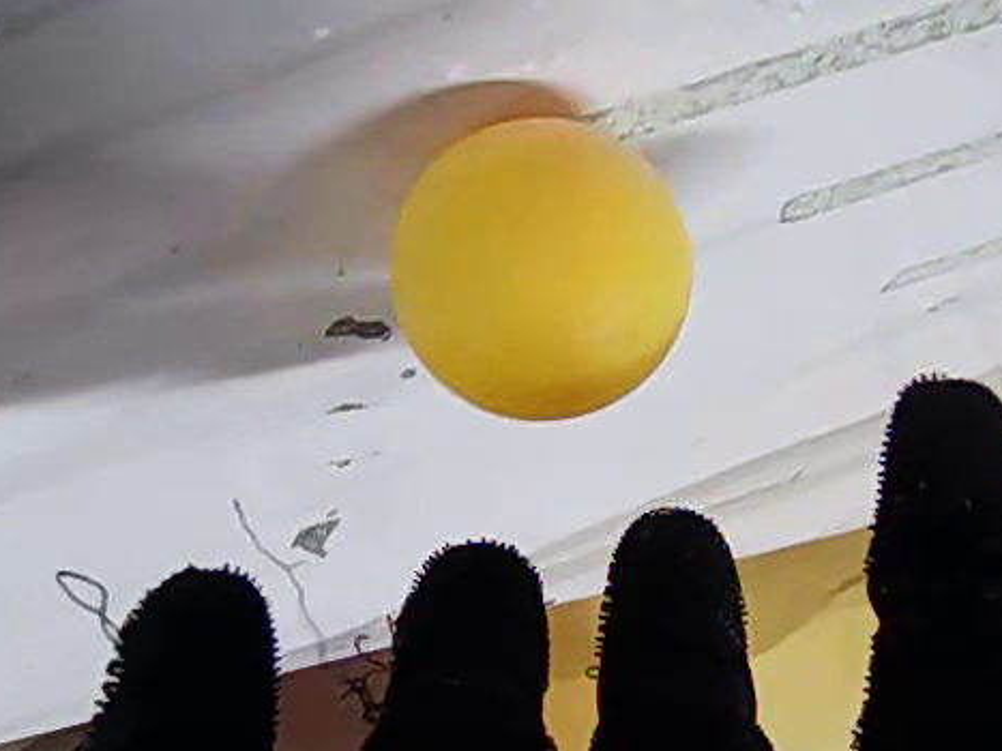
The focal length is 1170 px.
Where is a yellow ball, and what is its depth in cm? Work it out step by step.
Location: (539, 241)
Edge pixels: (541, 119), (541, 419)
Size in pixels = 419 - 119 = 300 px
True size ≈ 3.8 cm
Depth = focal length * true size / size in pixels = 1170 * 3.8 / 300 = 14.8 cm
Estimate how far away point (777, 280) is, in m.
0.233
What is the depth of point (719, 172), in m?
0.189
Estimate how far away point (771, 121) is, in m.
0.181
